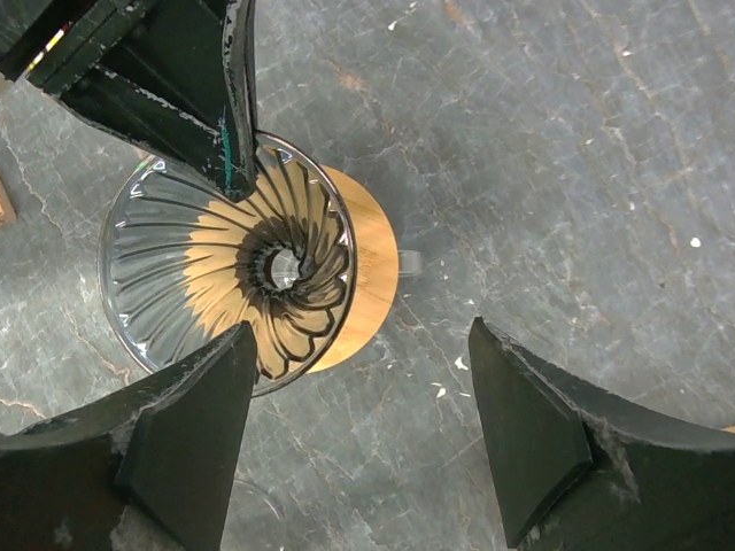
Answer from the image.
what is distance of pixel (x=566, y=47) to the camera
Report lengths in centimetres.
39.0 centimetres.

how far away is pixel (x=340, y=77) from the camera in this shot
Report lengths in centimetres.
38.6 centimetres.

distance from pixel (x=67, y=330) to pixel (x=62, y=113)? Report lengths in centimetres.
16.8 centimetres.

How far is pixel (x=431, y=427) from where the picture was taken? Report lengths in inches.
14.2 inches.

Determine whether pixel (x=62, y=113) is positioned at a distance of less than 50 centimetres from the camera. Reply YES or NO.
YES.

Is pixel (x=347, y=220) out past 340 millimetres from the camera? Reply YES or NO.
NO.

